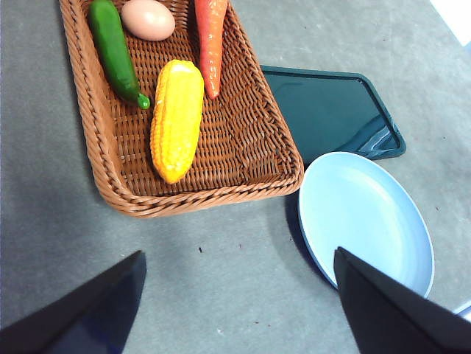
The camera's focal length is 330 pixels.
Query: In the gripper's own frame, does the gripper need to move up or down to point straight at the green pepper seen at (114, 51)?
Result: up
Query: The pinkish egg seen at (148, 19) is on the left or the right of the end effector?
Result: left
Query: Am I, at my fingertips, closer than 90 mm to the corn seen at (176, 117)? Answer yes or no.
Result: no
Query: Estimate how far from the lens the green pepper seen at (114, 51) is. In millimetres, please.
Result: around 334 mm
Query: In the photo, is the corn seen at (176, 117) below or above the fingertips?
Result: above
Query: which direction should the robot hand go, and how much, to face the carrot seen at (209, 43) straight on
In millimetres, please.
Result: left: 37 mm and up: 80 mm
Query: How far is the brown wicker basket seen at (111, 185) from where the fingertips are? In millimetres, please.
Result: around 155 mm
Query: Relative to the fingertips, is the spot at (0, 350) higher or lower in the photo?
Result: lower
